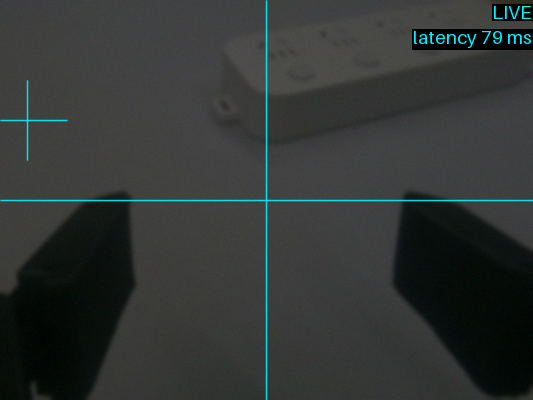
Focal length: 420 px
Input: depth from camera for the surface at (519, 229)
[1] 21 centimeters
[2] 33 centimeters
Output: [1] 21 centimeters
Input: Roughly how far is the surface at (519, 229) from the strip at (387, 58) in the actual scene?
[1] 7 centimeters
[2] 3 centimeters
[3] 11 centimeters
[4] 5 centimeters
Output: [3] 11 centimeters
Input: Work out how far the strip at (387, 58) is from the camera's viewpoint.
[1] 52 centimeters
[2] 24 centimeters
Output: [2] 24 centimeters
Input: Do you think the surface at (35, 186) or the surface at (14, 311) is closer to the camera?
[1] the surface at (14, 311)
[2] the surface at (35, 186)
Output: [1] the surface at (14, 311)
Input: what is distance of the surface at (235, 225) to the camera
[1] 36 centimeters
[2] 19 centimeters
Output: [2] 19 centimeters
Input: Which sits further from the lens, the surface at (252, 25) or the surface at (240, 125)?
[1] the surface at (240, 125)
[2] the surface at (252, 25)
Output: [2] the surface at (252, 25)
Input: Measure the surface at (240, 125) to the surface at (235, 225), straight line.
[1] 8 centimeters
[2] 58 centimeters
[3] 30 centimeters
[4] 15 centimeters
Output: [1] 8 centimeters
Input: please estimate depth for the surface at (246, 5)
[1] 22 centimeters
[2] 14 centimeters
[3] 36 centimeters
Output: [3] 36 centimeters
